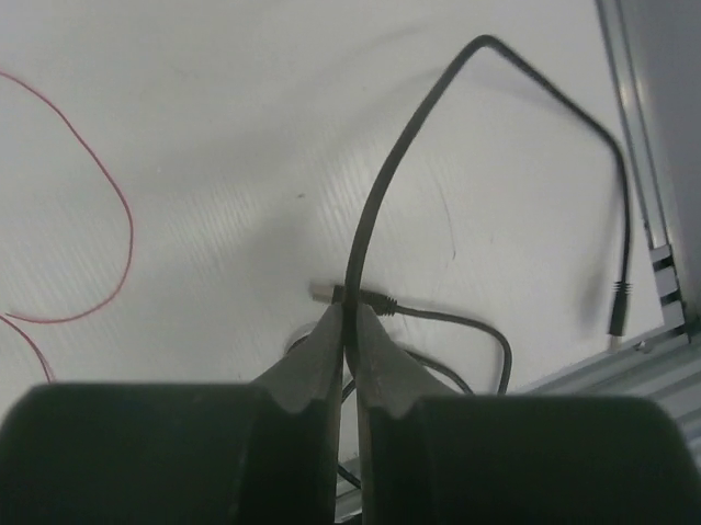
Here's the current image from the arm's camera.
What's the spatial distance between the spot at (456, 126) and the spot at (596, 53)? [cm]
=> 10.4 cm
depth of the spot at (456, 126)
[cm]
=> 26.7 cm
Next: the spot at (621, 455) or the spot at (149, 178), which is closer to the camera?
=> the spot at (621, 455)
Check: the spot at (278, 42) nearer than 16 cm to camera?
=> nope
The spot at (596, 53) is how far from the camera? [cm]
=> 27.3 cm
Camera-to-spot at (547, 169) range? [cm]
=> 27.9 cm
Next, the distance between the spot at (478, 132) and the spot at (547, 169). [cm]
=> 5.4 cm
Tell me if the spot at (478, 132) is beyond 70 cm from the camera.
=> nope
